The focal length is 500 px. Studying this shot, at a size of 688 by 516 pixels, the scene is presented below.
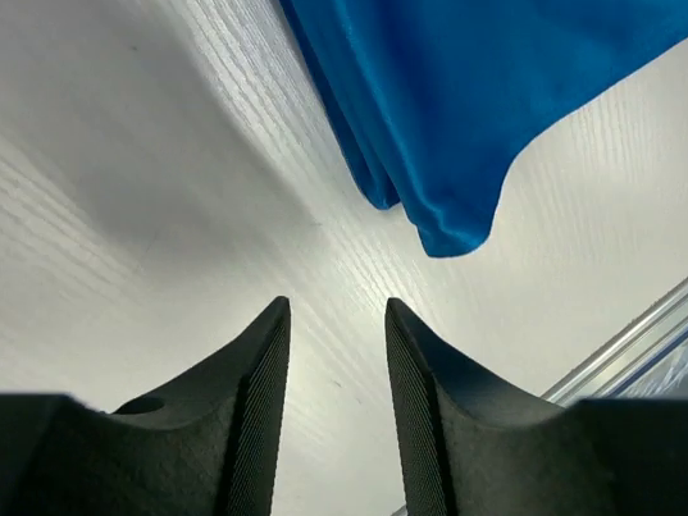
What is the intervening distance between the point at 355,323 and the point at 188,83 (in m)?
0.117

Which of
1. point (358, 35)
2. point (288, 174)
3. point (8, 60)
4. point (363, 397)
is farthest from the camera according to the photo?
point (363, 397)

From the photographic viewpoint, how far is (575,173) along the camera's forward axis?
0.727ft

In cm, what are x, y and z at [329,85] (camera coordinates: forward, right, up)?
(14.6, -0.4, 5.1)

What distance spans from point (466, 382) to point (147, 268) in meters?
0.108

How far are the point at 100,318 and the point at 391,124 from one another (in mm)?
108

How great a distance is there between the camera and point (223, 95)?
13.7 centimetres

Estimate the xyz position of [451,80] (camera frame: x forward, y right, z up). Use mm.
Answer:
(157, 34, 56)

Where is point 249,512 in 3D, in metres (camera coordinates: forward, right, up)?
(0.089, -0.017, -0.045)

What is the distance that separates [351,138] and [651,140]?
16.3cm

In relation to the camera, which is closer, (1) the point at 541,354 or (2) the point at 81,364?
(2) the point at 81,364

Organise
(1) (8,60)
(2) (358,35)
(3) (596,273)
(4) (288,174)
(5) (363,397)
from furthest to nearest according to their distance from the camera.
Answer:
1. (3) (596,273)
2. (5) (363,397)
3. (4) (288,174)
4. (2) (358,35)
5. (1) (8,60)

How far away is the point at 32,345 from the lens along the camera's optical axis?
15.2 cm

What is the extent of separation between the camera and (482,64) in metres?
0.159

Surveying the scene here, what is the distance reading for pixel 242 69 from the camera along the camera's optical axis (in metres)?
0.136

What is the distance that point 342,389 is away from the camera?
23.1 cm

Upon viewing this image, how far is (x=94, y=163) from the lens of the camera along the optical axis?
0.132 meters

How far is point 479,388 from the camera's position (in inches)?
3.23

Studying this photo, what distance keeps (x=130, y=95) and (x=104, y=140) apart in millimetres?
14

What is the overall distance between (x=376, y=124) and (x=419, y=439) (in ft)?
0.304

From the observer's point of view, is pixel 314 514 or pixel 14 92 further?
pixel 314 514

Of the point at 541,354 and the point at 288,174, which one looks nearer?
the point at 288,174

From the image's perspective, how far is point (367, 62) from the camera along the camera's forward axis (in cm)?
13.9
